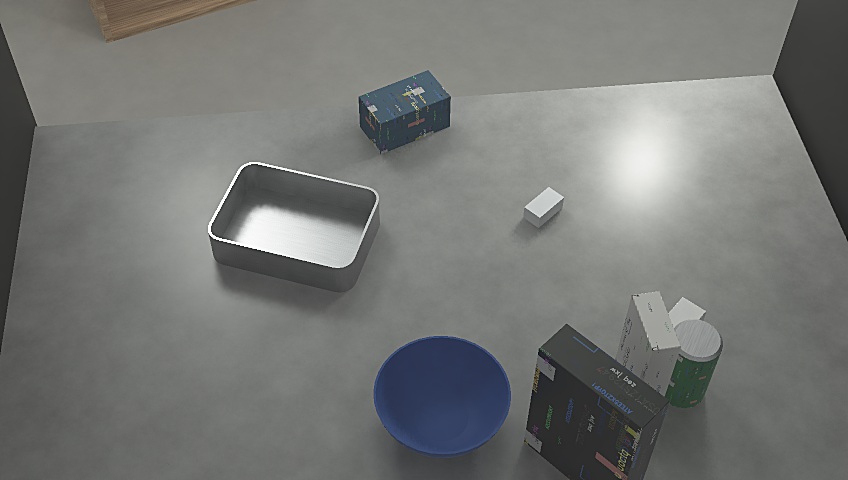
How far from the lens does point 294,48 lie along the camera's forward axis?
2.919 m

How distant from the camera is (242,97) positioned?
110.23 inches

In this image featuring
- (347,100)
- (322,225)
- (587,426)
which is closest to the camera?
(587,426)

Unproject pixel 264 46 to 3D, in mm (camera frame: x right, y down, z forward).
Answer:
(-416, -504, 2922)

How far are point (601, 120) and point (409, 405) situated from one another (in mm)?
637

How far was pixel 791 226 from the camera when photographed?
5.656 ft

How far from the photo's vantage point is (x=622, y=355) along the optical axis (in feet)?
4.853

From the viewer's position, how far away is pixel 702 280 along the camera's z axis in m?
1.656

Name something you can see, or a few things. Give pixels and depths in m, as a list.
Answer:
- box [649,341]: 1.358 m
- bowl [442,396]: 1.520 m

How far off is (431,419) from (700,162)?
648 millimetres

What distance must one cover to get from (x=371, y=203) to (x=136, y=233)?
0.359 m

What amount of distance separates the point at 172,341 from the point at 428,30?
5.246 ft

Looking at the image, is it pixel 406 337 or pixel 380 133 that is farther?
pixel 380 133

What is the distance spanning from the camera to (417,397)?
151.7 cm

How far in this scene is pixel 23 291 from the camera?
1.631m

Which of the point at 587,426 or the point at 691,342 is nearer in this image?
the point at 587,426

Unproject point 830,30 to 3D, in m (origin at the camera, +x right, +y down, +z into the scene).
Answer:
(0.626, -0.323, 1.727)

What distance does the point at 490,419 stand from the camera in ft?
4.845
